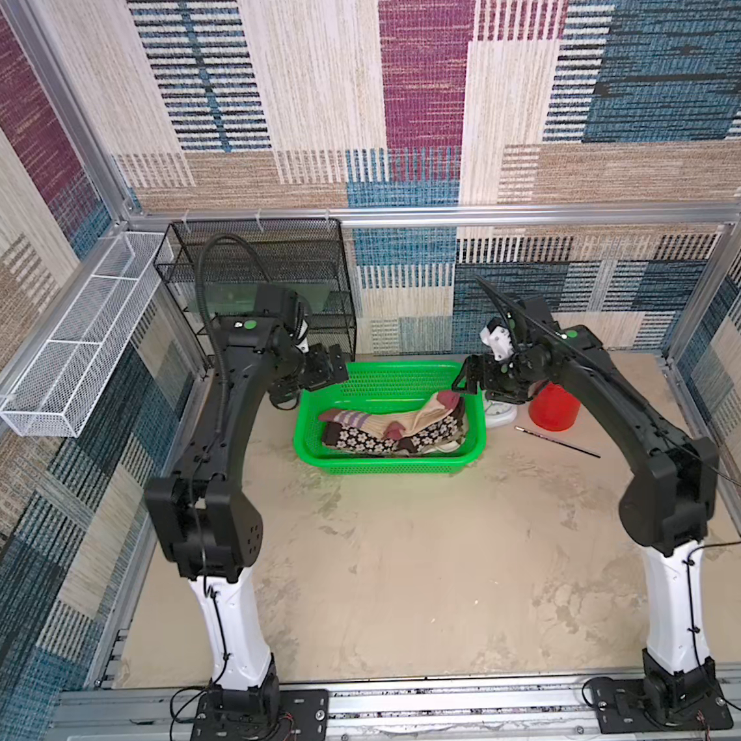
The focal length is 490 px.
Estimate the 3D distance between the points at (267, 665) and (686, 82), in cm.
109.2
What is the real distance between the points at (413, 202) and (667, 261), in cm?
56.8
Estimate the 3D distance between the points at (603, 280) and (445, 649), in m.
0.835
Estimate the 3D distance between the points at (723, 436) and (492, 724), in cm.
77.5
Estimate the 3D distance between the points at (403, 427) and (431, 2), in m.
0.694
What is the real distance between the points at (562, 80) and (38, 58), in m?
0.794
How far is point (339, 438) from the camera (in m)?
1.029
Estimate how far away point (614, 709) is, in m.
0.747
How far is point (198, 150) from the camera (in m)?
0.863
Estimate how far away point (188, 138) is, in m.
0.847
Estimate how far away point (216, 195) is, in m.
0.926
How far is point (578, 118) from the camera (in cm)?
83.8
